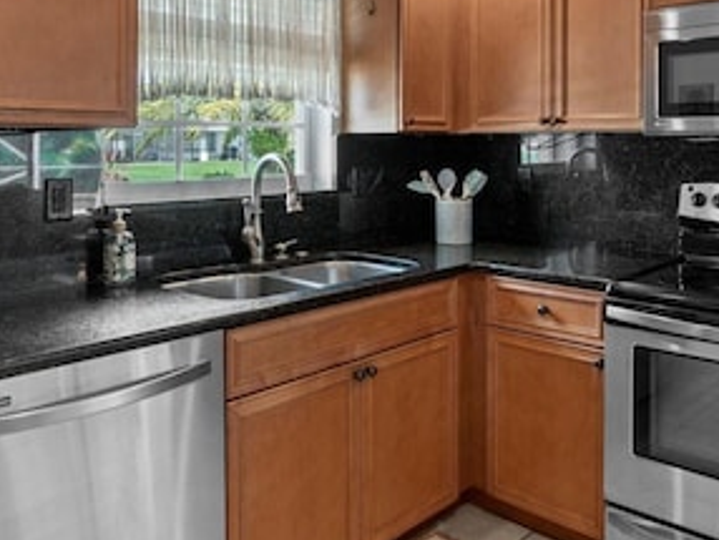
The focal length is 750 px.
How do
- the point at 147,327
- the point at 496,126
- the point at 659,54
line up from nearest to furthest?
the point at 147,327 < the point at 659,54 < the point at 496,126

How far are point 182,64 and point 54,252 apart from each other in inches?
28.2

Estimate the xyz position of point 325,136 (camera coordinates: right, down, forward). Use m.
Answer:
(-0.13, -0.54, 2.98)

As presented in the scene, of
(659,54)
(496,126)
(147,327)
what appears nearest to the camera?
(147,327)

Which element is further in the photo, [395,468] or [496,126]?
[496,126]

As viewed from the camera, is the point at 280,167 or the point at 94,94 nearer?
the point at 94,94

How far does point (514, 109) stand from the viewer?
2795 mm

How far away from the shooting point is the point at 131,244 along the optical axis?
230cm

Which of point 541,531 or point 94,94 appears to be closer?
point 94,94

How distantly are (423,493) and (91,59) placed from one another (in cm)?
167

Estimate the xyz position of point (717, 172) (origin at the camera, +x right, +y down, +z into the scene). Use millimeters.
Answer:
(1259, -345, 2522)

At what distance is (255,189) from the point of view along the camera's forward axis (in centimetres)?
256

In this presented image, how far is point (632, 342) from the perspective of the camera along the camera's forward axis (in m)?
2.15

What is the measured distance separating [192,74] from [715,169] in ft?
5.97

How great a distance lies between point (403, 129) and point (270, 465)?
4.40ft

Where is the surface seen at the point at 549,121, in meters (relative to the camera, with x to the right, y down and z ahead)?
(0.70, -0.55, 2.69)

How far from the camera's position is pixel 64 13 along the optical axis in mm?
1840

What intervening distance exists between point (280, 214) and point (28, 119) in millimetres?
1082

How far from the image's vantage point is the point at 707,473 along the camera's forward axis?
6.69 feet

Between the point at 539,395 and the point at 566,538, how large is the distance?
0.49 m

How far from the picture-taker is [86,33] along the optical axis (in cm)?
188

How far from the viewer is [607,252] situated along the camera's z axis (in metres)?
2.82

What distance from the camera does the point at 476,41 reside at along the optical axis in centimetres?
289
